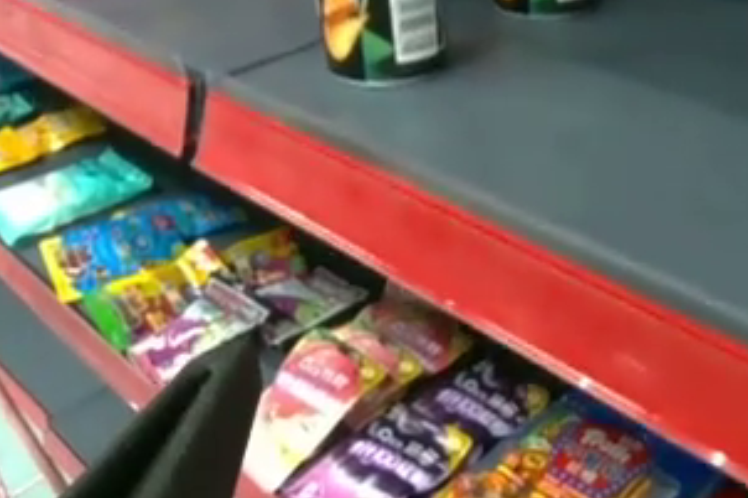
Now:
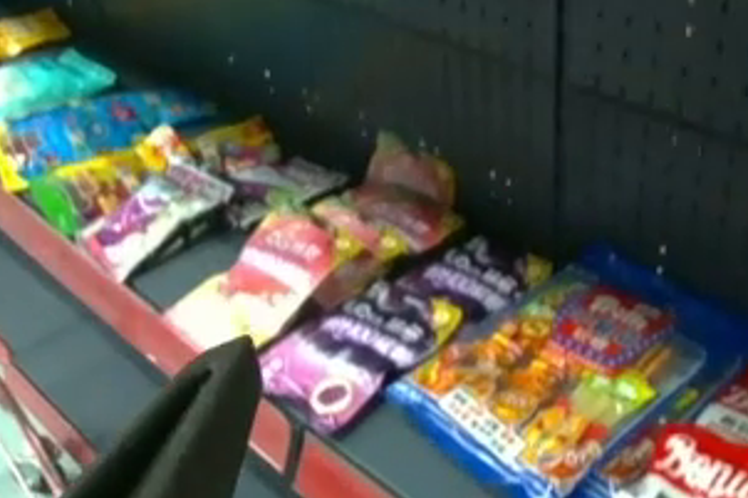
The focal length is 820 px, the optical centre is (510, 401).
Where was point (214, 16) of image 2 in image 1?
hidden
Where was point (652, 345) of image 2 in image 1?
[634, 477]
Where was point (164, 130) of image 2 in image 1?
[201, 242]
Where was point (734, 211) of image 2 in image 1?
hidden
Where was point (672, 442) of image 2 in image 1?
out of view
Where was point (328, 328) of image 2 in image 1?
[355, 451]
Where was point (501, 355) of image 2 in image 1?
[505, 486]
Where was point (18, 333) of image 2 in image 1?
[54, 397]
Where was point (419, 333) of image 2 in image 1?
[435, 457]
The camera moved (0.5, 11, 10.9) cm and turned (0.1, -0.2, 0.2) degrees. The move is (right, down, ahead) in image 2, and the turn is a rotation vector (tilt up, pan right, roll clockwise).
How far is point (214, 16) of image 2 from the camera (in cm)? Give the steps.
Same point in image 1: hidden, so can't triangulate
Depth by eye ≈ 92.6 cm
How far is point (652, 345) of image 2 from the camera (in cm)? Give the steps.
Same point in image 1: (634, 477)
Lens distortion: small
Corrected for the turn = (634, 477) rotated by (-0.1, 0.2, -0.2) degrees = (637, 478)
Disparity in y = 478 − 345 = 133 px
Pixels from centre = 478 − 401 = 77 px
Depth = (focal length × move down − pixels from centre × move ahead) / disparity = (820 × 11 − 77 × 10.9) / 133 = (9020 − 839.3) / 133 = 8180.7 / 133 = 61.5 cm
